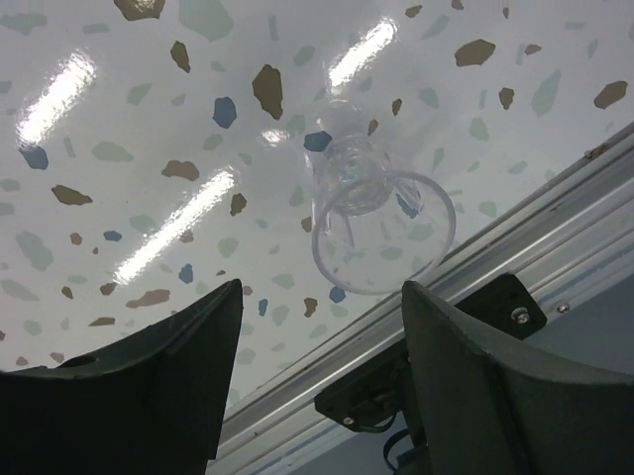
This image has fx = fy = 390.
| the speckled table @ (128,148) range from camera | 20.3cm |
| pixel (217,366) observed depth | 11.6cm |
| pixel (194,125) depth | 20.1cm |
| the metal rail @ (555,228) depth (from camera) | 27.0cm |
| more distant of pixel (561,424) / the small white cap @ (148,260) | No small white cap in this image |
